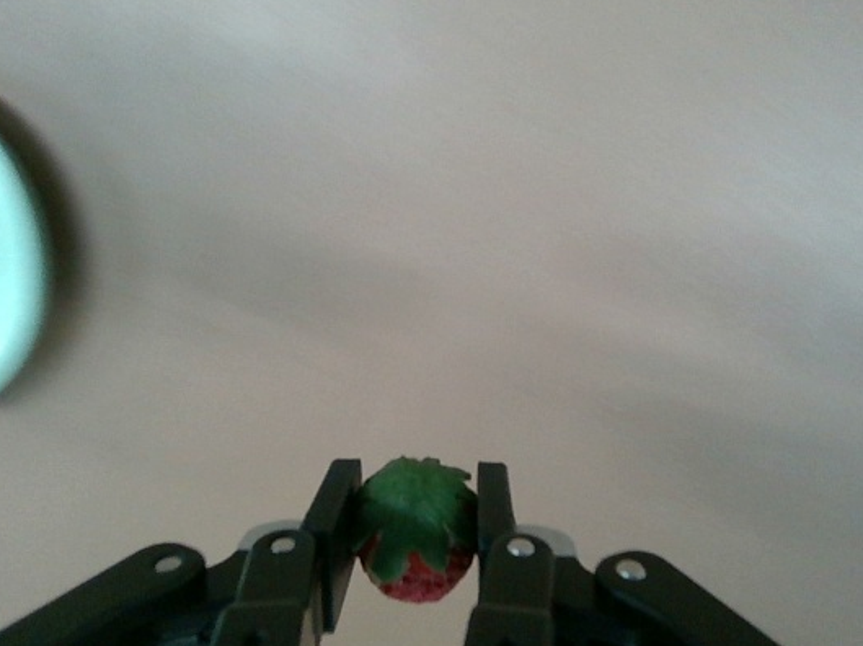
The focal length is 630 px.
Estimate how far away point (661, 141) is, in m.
0.292
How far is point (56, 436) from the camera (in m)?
0.370
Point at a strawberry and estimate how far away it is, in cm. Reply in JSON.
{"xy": [413, 526], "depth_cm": 13.1}
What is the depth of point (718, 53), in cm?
28.2
